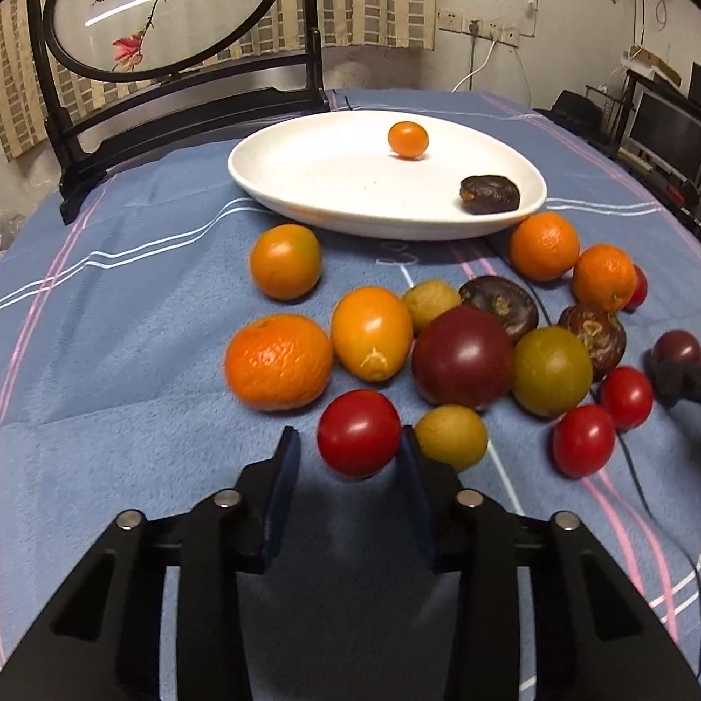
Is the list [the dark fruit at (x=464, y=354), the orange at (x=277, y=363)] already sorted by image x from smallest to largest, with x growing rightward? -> no
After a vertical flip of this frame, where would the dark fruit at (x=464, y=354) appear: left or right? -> right
